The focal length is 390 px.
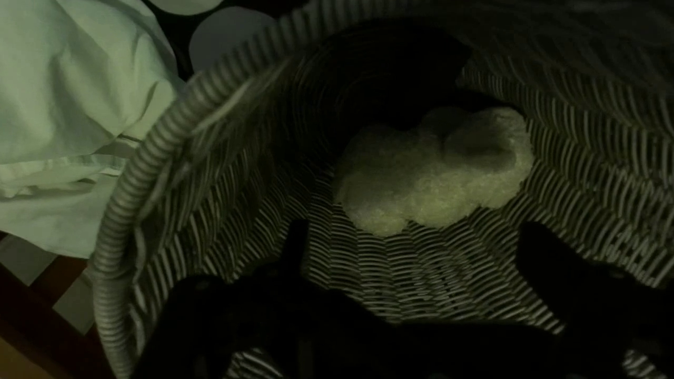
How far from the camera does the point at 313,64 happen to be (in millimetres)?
358

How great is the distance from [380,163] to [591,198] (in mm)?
153

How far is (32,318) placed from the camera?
0.461 meters

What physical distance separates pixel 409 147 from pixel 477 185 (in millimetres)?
64

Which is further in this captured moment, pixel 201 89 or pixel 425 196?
pixel 425 196

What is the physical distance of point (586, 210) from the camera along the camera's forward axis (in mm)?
264

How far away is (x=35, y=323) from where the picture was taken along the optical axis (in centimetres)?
46.1

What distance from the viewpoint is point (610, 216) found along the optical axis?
24.7 cm

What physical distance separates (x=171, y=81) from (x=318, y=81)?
0.428ft

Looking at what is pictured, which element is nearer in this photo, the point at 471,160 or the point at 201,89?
the point at 201,89

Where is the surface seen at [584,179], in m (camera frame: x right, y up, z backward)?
(0.167, 0.008, -0.264)

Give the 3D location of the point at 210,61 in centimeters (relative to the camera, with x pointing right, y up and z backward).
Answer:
(-11.8, 11.8, -35.4)

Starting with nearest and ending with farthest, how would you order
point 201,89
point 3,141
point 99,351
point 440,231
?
point 201,89 → point 3,141 → point 440,231 → point 99,351

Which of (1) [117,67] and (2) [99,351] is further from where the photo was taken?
(2) [99,351]

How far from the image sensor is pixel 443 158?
1.024 feet

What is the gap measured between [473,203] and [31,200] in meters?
0.381

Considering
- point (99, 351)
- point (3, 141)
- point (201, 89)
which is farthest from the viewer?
point (99, 351)

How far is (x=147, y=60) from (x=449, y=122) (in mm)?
256

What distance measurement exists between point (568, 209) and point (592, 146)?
52 mm

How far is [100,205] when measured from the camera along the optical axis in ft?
1.170

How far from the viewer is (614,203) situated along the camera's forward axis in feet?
0.798

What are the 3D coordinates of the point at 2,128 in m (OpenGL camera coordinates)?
(-0.238, 0.044, -0.273)

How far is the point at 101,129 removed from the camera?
32.9 cm
